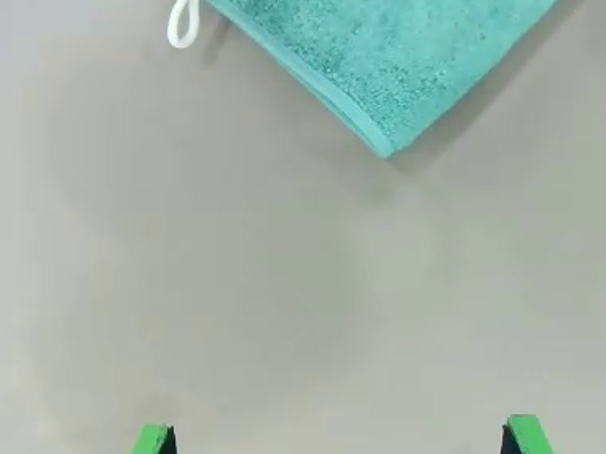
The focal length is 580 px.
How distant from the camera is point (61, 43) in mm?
320

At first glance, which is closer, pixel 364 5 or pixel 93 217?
pixel 364 5

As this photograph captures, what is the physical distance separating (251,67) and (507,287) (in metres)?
0.184

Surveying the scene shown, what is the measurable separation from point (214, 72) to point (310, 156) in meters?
0.071

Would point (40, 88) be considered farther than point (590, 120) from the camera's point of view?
Yes

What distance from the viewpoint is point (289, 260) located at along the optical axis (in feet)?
1.029

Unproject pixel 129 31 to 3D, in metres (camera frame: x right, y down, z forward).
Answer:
(-0.101, -0.114, 0.315)

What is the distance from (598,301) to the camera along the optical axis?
295 mm

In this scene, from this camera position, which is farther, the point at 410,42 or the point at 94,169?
the point at 94,169

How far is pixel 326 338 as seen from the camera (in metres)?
0.315

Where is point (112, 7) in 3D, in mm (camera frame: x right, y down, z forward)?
(-113, -131, 315)

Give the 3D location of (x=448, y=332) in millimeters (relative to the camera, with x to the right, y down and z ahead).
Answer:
(80, 57, 306)

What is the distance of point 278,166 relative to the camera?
311 mm

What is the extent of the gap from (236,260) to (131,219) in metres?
0.066

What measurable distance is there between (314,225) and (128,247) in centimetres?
10.9

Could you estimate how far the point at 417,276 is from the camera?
30.6 centimetres

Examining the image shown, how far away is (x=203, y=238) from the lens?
0.318m

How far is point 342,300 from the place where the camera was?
0.312 m

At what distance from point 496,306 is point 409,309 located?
0.049m

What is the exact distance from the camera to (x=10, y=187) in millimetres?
331

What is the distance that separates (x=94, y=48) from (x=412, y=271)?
22.4cm
